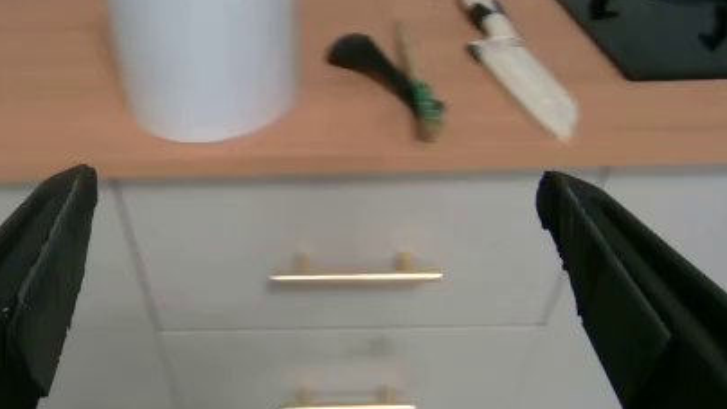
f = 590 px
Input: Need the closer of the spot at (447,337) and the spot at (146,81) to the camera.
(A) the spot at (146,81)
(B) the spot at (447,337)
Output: A
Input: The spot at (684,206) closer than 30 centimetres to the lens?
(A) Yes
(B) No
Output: B
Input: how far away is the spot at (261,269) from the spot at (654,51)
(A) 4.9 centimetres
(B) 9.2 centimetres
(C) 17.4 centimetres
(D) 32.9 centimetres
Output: D
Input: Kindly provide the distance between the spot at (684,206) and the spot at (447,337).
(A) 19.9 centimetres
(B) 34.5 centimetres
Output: A
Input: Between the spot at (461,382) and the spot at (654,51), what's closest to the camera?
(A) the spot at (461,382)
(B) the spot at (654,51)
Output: B
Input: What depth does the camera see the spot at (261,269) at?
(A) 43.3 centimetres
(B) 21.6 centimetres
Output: A
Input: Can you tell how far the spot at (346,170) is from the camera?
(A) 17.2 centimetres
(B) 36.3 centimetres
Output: B
